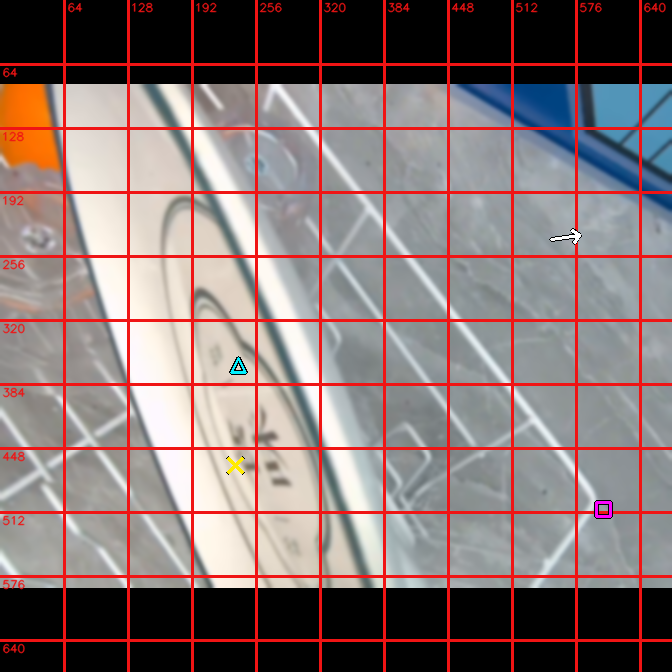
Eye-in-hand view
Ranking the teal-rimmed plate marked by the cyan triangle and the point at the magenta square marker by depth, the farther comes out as the point at the magenta square marker.
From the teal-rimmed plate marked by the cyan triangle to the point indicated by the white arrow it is 0.457 metres.
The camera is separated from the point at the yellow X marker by 0.187 metres.
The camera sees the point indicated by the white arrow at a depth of 0.528 metres.
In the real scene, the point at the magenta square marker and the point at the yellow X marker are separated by 0.355 metres, point to point.
